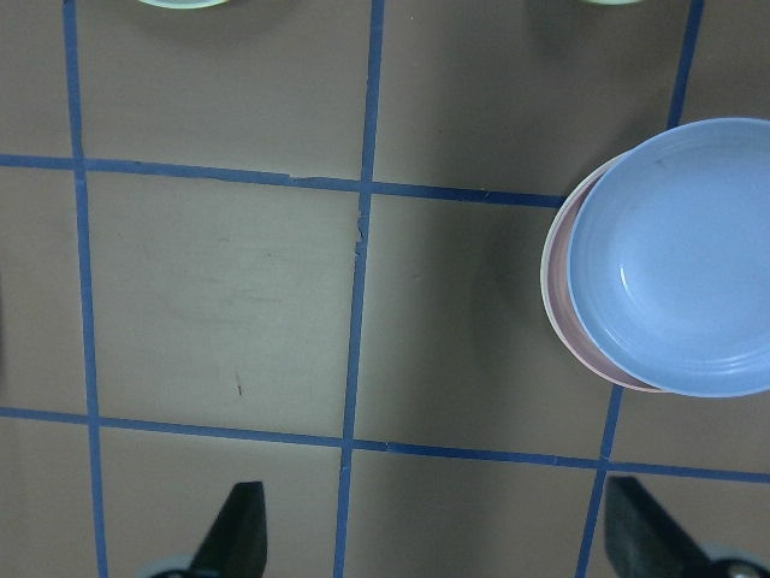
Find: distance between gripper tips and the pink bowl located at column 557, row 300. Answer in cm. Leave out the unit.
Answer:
32.7
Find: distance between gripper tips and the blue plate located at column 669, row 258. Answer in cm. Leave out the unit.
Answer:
38.6
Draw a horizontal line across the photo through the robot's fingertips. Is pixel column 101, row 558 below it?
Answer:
yes
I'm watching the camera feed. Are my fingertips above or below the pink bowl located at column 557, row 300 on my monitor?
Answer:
below
